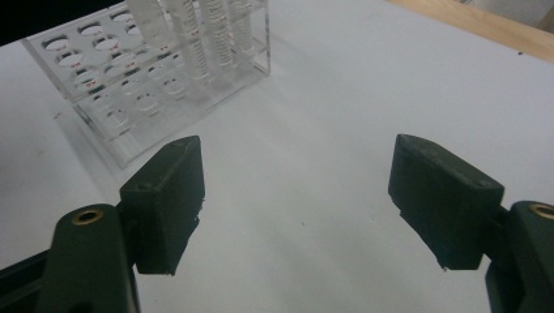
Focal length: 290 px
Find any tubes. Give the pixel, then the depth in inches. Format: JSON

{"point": [216, 33], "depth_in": 8.3}

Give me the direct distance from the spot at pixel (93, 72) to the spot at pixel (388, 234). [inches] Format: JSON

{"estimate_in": 8.3}

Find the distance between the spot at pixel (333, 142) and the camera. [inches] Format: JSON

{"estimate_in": 8.8}

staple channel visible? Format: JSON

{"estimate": false}

